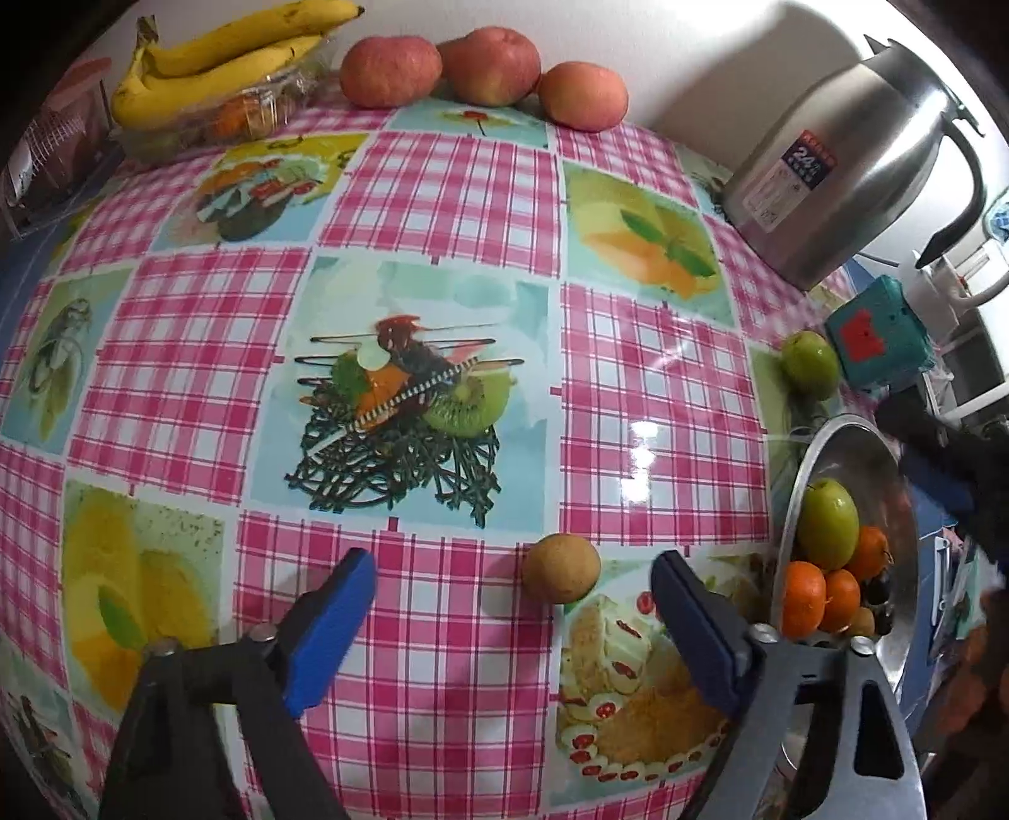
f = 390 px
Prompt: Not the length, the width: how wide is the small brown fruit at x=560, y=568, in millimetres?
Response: roughly 26 millimetres

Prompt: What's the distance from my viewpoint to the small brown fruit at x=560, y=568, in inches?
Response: roughly 4.8 inches

